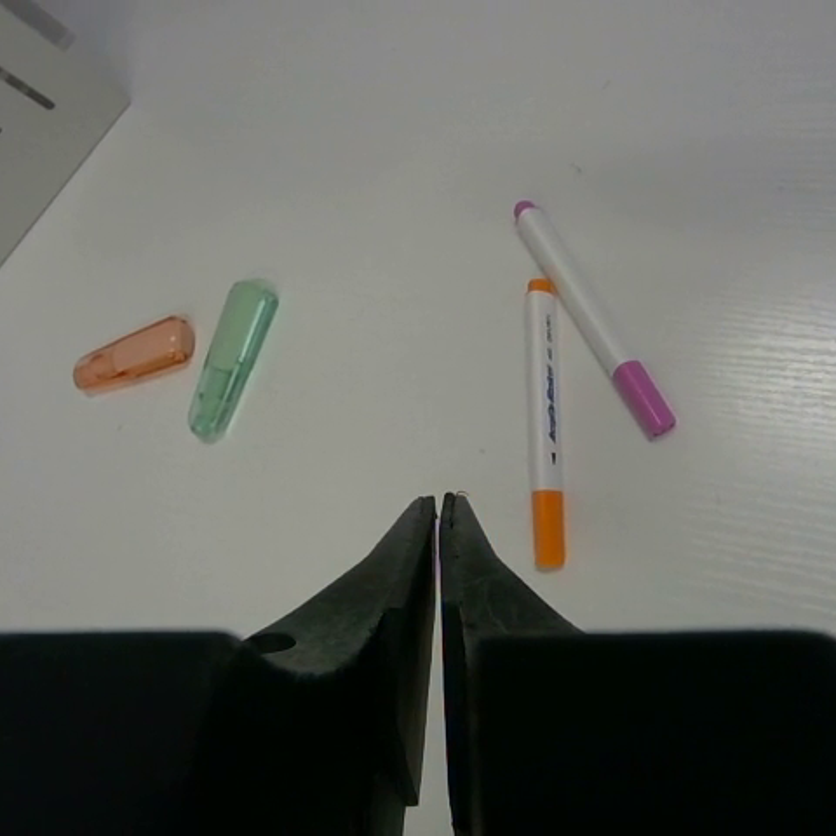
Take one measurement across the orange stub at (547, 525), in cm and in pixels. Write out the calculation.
True size ~ 3.0 cm
Endpoints: (546, 491), (550, 567)
Size in the image = sqrt((550 - 546)**2 + (567 - 491)**2) = 76 px
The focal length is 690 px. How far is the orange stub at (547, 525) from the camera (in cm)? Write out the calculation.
Depth = focal length * true size / size in the image = 690 * 3.0 / 76 = 27.2 cm
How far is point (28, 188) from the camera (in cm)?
44.6
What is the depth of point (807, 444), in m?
0.25
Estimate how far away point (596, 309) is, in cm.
28.7
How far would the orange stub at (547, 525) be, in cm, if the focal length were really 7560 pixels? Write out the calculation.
Depth = focal length * true size / size in the image = 7560 * 3.0 / 76 = 298.4 cm
